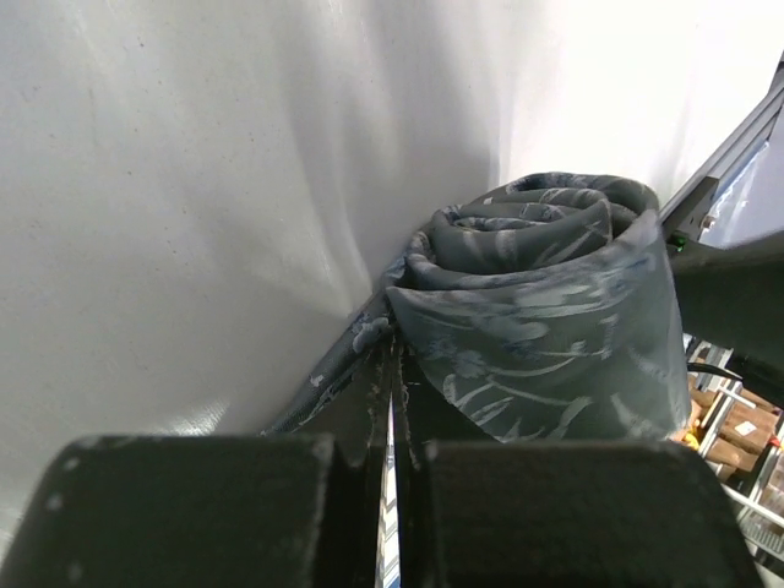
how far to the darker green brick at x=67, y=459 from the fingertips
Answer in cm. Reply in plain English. There isn't a darker green brick in this view.
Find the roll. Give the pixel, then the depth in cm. x=539, y=282, 10.5 centimeters
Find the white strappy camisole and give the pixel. I can't answer that: there isn't a white strappy camisole in the photo.
